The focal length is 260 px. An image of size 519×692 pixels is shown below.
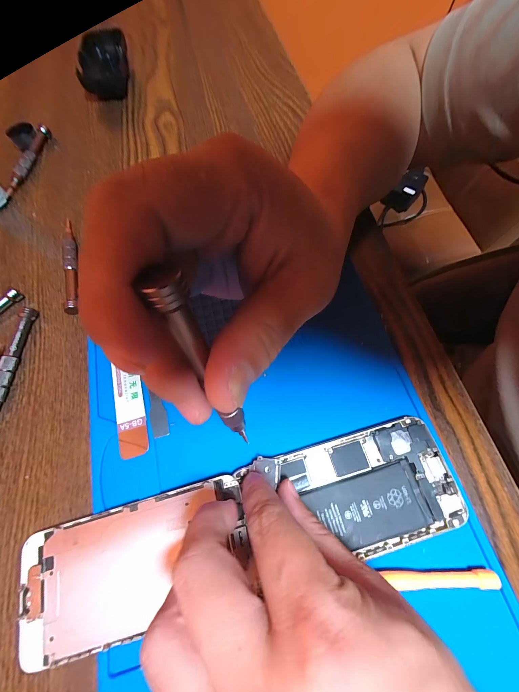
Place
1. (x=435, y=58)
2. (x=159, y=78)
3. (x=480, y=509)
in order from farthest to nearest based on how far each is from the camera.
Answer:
1. (x=159, y=78)
2. (x=435, y=58)
3. (x=480, y=509)

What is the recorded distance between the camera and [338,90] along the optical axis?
0.20 metres

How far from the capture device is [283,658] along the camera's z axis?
81 mm

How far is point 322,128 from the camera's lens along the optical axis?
20.2cm

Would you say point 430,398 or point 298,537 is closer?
point 298,537

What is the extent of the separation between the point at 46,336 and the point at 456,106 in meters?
0.37

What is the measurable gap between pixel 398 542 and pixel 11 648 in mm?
226

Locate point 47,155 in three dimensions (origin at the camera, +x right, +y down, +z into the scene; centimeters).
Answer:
(-23.6, -21.2, 29.1)

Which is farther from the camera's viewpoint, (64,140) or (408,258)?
(408,258)

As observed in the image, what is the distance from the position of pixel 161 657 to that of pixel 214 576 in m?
0.03

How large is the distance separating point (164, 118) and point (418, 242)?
0.60 m

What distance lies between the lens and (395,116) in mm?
218

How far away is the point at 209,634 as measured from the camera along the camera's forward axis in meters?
0.09

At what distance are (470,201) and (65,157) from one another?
781mm

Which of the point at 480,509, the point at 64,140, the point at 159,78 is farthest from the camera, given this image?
the point at 159,78

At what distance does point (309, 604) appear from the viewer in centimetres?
8.7

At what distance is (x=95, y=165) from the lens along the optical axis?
28.5 centimetres

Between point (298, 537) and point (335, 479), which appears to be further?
point (335, 479)

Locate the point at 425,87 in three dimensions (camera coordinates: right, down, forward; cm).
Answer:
(13.6, -21.1, 21.4)

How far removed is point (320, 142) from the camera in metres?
0.21

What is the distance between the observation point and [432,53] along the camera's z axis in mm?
208

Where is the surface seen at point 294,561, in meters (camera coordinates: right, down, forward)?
(0.013, 0.081, 0.099)

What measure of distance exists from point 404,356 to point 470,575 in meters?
0.13
